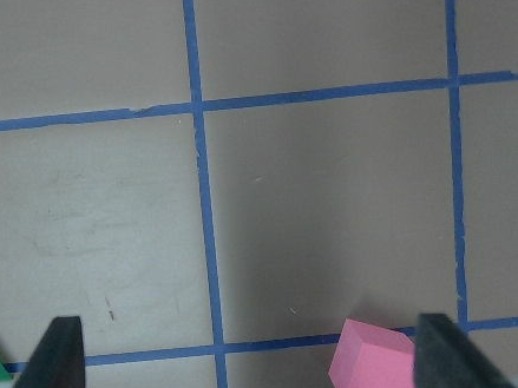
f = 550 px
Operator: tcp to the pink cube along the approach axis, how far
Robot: 11.2 inches
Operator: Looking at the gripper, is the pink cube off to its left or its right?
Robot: right
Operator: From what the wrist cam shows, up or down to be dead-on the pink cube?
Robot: down
